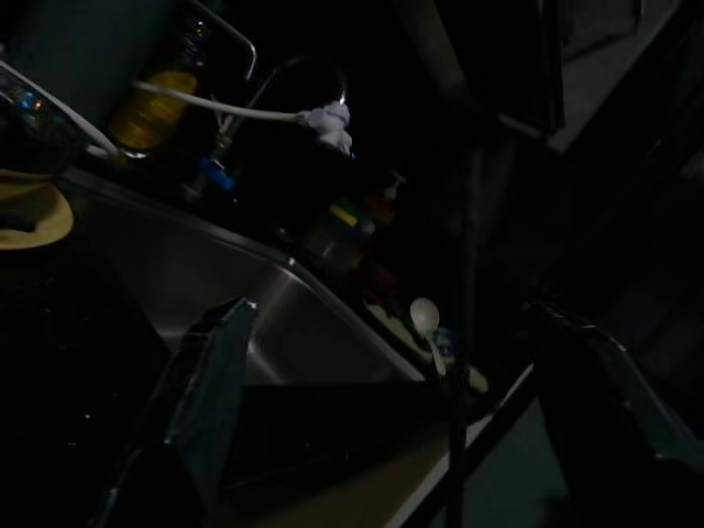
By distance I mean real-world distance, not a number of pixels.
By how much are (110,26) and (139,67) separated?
2.56 inches

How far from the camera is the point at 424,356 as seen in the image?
0.832 metres

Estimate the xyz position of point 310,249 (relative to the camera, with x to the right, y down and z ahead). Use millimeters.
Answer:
(-106, -18, 1054)

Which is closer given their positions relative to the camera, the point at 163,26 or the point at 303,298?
the point at 163,26

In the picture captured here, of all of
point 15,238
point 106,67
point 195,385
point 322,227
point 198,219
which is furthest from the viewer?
point 322,227

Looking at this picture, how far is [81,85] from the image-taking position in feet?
1.630

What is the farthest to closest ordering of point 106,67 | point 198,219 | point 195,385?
point 198,219 > point 106,67 > point 195,385

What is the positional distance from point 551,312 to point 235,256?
0.721m

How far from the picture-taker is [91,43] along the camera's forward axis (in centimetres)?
48.3

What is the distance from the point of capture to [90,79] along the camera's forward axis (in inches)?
19.68

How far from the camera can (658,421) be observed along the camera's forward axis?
6.6cm

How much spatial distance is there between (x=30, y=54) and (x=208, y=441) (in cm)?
56.0

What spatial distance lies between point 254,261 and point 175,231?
0.183 m

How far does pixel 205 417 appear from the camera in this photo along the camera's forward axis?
0.242ft

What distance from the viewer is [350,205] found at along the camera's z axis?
1053 mm

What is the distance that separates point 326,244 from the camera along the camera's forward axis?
1.054 meters

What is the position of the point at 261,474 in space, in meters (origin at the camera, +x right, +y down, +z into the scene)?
(-0.048, 0.111, 0.225)

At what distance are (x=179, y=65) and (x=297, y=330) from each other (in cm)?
49.1

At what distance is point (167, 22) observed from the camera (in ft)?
1.756

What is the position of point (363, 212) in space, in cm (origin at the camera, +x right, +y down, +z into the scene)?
(1.9, -10.9, 111.6)

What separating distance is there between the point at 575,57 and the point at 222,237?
76.5 centimetres

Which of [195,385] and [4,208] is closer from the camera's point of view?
[195,385]

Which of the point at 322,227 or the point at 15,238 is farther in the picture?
the point at 322,227
